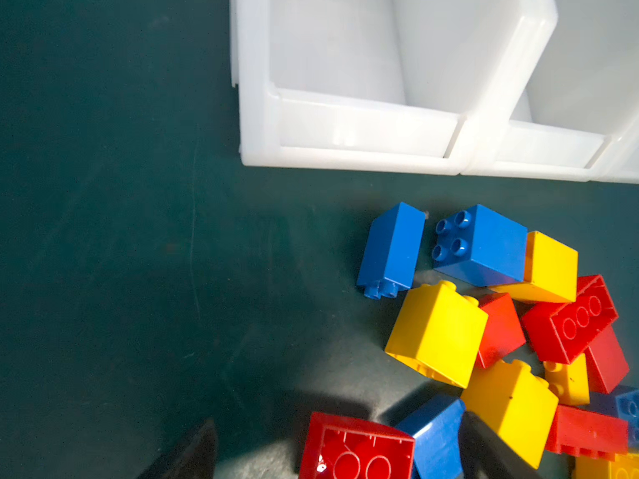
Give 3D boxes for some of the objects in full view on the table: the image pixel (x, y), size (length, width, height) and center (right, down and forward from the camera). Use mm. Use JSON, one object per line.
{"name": "blue toy brick", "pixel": [388, 268], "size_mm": [43, 20, 29], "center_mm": [34, 8, 146]}
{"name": "blue toy brick", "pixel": [477, 245], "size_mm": [46, 35, 29], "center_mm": [93, 6, 163]}

